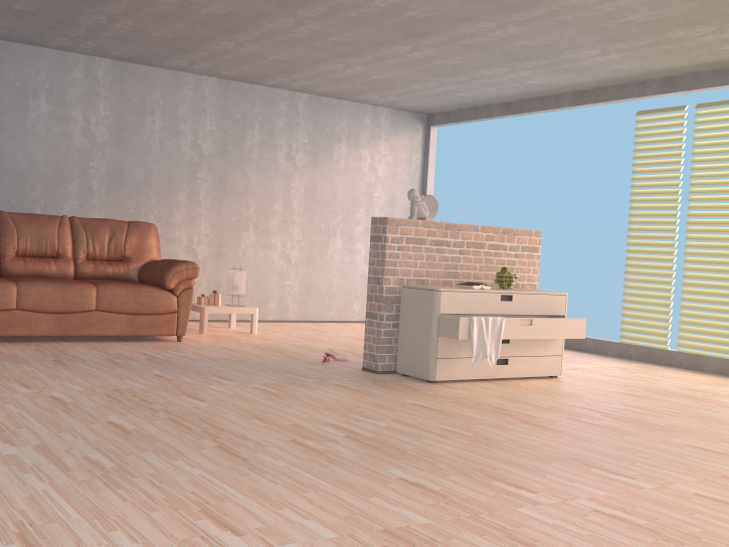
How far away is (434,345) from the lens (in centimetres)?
567

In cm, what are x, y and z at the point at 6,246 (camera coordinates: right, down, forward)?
(-280, -21, 719)

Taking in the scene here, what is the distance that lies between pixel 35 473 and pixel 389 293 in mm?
3234

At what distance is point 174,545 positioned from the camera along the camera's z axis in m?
2.41

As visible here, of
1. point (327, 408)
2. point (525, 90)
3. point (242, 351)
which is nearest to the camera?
point (327, 408)

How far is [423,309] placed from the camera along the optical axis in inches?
227

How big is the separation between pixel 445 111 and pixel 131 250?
13.6 ft

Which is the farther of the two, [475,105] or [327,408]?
[475,105]

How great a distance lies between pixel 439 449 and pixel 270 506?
3.65 feet

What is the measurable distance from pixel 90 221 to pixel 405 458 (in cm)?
492

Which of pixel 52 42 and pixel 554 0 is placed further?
pixel 52 42

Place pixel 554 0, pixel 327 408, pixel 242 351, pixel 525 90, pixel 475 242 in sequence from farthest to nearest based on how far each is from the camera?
pixel 525 90
pixel 242 351
pixel 475 242
pixel 554 0
pixel 327 408

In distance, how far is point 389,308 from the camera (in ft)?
19.7

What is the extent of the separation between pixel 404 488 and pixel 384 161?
7.46 meters

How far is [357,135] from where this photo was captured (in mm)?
10061

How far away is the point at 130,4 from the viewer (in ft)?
21.4

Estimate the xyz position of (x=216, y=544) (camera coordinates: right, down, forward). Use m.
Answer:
(-0.40, 0.74, 2.44)

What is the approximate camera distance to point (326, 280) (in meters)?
9.95

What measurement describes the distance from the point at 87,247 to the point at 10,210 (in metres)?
1.16

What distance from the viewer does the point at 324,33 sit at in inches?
274

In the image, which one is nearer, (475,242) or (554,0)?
(554,0)

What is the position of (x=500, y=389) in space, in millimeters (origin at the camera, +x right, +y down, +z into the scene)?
(858, 734, 5575)

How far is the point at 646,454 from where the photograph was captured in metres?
3.84
